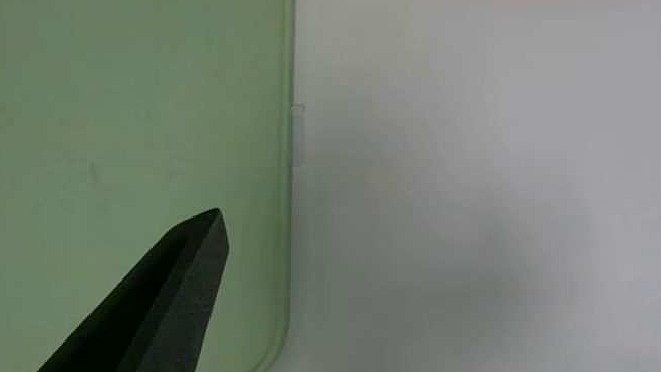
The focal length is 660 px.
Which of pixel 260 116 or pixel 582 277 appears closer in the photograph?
pixel 582 277

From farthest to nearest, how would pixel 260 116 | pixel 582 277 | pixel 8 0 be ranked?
pixel 8 0, pixel 260 116, pixel 582 277

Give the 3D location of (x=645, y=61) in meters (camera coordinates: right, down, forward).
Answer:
(0.144, -0.057, 0.292)

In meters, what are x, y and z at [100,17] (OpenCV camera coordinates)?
(-0.121, -0.088, 0.384)

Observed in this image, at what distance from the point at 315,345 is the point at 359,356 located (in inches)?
0.84

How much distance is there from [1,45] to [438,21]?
242 millimetres

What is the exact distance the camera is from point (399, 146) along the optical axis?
315mm

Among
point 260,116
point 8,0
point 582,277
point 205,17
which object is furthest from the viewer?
point 8,0

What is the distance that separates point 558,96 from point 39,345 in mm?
279

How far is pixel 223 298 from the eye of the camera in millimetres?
318

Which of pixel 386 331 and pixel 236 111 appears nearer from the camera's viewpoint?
pixel 386 331

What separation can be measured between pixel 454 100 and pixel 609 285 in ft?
0.37

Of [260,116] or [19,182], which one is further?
[19,182]

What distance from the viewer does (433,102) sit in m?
0.32

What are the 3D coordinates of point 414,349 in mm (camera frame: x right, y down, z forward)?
(38, 73, 286)

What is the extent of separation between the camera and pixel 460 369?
0.910 ft

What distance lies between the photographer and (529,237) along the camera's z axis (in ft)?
0.94

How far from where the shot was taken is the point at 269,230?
0.32m

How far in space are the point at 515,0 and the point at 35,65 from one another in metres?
0.26

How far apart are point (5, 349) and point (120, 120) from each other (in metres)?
0.13

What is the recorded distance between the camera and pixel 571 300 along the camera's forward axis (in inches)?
10.70

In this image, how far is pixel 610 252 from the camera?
0.27 metres

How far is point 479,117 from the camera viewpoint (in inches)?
12.11
